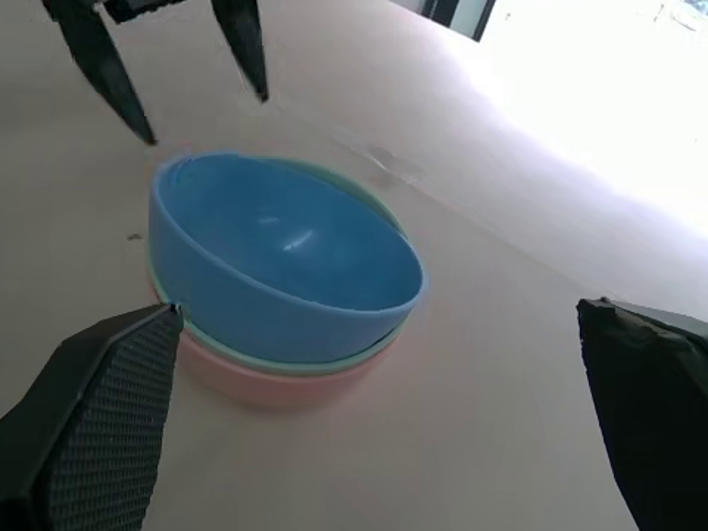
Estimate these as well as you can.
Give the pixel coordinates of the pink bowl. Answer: x=267, y=383
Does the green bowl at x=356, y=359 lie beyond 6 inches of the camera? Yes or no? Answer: Yes
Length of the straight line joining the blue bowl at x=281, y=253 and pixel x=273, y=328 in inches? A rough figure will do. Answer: 4 inches
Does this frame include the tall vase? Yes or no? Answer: No
